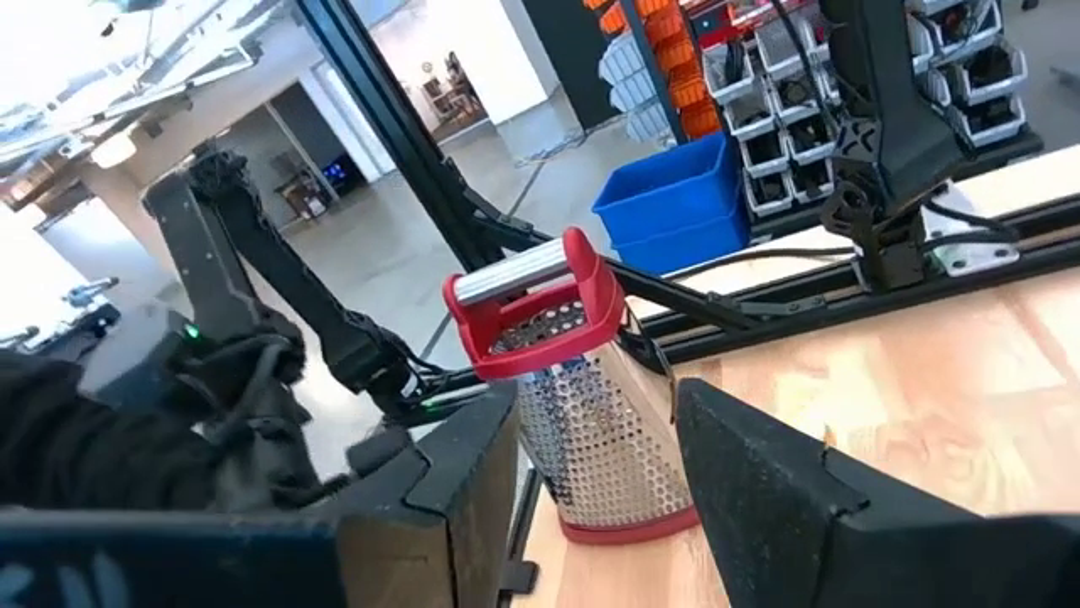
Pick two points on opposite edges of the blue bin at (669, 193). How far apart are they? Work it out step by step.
Actual span ≈ 55.8 cm
Opposite edges: (601, 217), (737, 169)
Span in pixels = sqrt((737 - 601)^2 + (217 - 169)^2) = 144 px
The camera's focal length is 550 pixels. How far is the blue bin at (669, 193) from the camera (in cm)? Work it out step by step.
Depth = focal length * actual span / span in pixels = 550 * 55.8 / 144 = 213.1 cm
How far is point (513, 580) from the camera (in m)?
0.453
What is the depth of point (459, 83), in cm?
511.3
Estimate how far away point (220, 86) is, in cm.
485.8
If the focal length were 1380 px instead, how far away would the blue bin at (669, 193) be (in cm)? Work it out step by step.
Depth = focal length * actual span / span in pixels = 1380 * 55.8 / 144 = 534.8 cm
